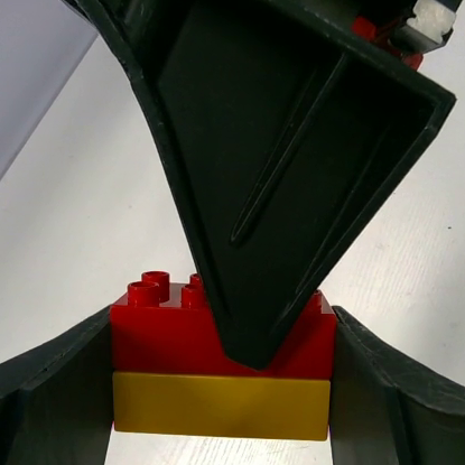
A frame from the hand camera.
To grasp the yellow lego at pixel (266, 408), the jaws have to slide right.
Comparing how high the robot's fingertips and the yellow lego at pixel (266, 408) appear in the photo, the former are higher.
